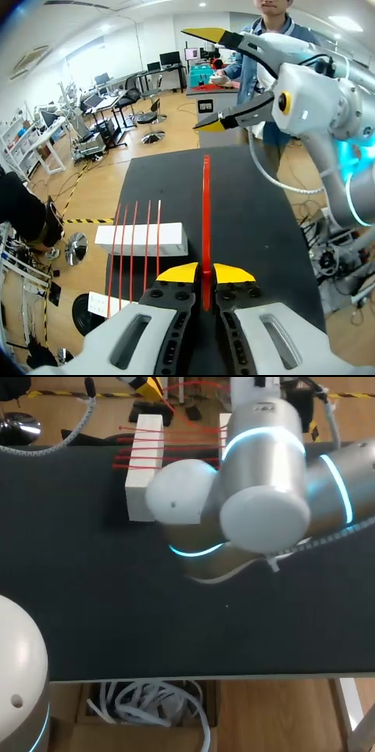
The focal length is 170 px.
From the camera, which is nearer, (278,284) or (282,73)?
(282,73)

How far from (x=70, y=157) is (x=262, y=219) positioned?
3.468 meters

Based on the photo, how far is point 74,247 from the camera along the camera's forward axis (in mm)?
1359

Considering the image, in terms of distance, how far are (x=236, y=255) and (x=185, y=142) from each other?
2048 millimetres

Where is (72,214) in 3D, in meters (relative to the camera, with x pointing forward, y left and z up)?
(1.719, 1.471, -0.318)

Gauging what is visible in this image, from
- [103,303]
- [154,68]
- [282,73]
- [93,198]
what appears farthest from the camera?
[154,68]

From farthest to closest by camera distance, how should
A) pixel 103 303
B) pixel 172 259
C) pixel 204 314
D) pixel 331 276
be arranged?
pixel 331 276 > pixel 172 259 > pixel 204 314 > pixel 103 303

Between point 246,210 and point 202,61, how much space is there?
4422 mm

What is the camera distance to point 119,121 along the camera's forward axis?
10.276 feet

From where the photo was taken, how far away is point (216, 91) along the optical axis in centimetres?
146.1

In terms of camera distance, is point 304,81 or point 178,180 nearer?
point 304,81

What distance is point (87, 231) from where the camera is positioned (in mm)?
1527

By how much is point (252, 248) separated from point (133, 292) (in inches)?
15.93

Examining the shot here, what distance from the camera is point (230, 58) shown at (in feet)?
11.864

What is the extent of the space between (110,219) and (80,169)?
1329mm

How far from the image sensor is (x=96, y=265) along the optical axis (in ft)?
4.163

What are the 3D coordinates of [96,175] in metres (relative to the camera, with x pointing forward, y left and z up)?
(2.125, 1.317, 0.181)

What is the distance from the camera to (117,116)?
11.016 feet

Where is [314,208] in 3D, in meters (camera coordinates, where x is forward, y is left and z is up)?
(1.287, -1.257, -0.200)

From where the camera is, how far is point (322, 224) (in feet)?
2.914

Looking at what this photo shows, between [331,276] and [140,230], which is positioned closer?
[140,230]

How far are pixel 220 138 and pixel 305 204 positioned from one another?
3.801 ft

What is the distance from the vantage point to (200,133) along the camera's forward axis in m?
1.768
